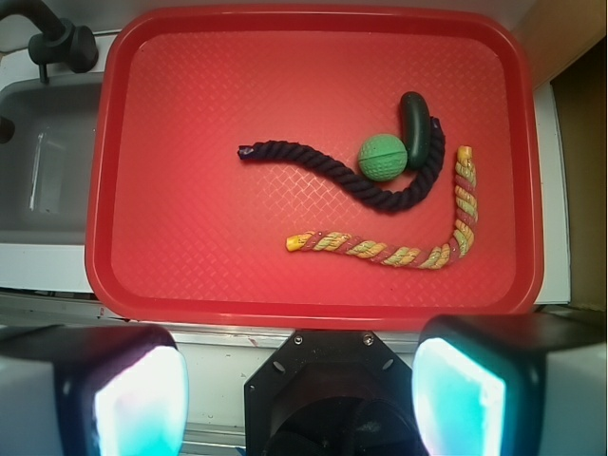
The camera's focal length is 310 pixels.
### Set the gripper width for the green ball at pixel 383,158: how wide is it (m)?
0.041 m, roughly.

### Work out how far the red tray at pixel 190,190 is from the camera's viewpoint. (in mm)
The red tray at pixel 190,190 sits about 300 mm away.

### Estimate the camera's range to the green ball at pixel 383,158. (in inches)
10.1 in, roughly.

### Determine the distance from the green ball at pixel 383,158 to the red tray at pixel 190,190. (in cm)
17.9 cm or so.

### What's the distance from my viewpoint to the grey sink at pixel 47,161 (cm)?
Roughly 32.6 cm.

